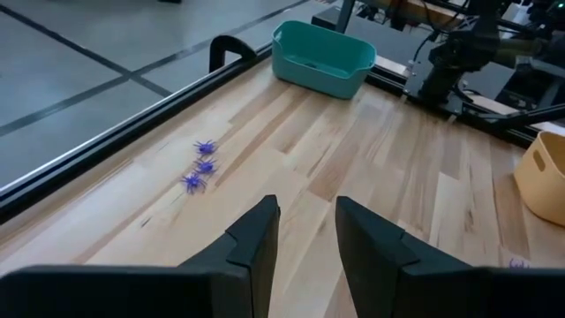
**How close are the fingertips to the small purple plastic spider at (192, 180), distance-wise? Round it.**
0.28 metres

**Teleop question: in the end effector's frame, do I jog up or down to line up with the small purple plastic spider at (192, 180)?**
down

